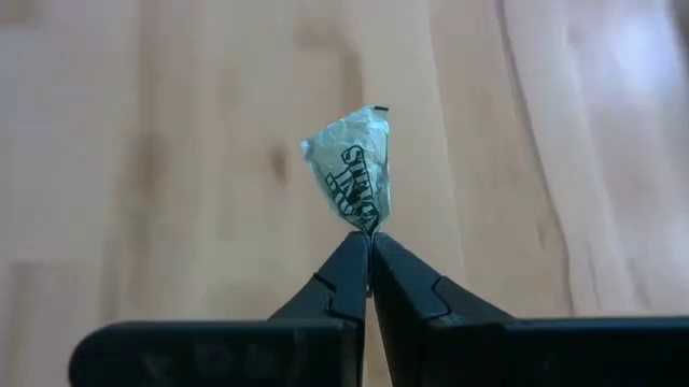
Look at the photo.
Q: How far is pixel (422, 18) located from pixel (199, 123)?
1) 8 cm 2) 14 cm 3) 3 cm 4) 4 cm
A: 2)
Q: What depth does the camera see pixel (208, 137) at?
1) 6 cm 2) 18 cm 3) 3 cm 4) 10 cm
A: 2)
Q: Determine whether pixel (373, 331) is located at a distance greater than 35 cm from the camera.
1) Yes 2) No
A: 2)
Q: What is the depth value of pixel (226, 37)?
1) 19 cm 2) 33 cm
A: 1)
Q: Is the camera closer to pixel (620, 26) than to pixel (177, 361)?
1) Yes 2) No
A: 2)
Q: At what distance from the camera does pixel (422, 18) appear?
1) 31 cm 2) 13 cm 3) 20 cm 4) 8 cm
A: 3)
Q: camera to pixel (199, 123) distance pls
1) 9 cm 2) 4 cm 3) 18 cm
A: 3)
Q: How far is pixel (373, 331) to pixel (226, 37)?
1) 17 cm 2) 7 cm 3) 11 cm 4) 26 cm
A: 1)
